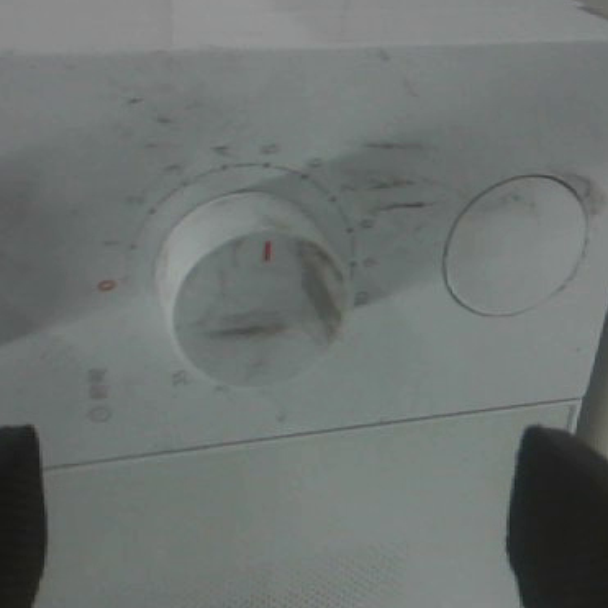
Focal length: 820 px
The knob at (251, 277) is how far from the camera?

15.2 cm

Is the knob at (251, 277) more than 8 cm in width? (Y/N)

N

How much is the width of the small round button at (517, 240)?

3.4 cm

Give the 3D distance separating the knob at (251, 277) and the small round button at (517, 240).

6.7 cm

